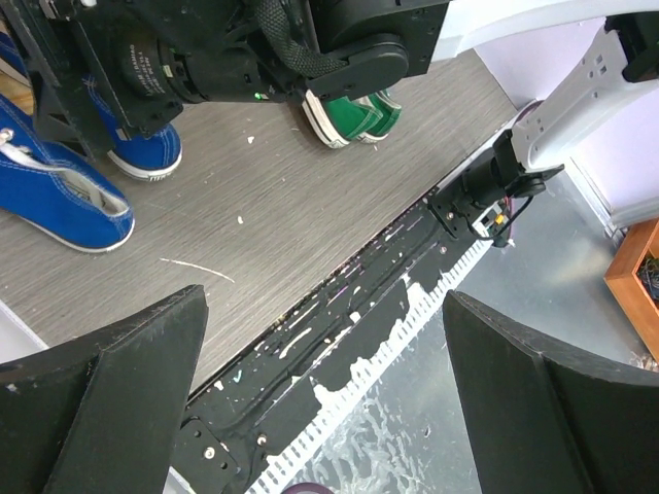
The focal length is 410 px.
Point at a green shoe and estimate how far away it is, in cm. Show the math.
Position in the image: (340, 120)
Endpoints: (308, 117), (374, 127)
Apparent span = √((374 - 308)² + (127 - 117)²) = 67 px
Physical span ≈ 8.3 cm
Distance = focal length × physical span / apparent span = 410 × 8.3 / 67 = 50.8 cm
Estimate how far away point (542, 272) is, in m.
0.670
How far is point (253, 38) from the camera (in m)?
0.207
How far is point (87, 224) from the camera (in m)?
0.359
